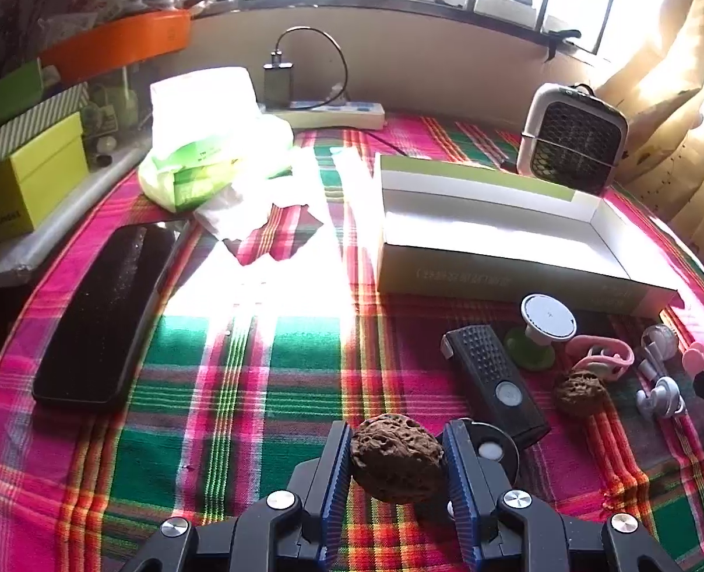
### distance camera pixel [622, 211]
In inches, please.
approx. 15.5 inches

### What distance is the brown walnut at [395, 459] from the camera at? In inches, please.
approx. 3.7 inches

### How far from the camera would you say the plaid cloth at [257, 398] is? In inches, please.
approx. 6.4 inches

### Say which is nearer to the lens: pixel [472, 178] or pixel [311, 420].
pixel [311, 420]

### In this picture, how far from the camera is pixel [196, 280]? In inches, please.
approx. 8.8 inches

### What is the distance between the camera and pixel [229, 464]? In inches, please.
approx. 5.4 inches

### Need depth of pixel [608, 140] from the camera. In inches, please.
approx. 11.9 inches

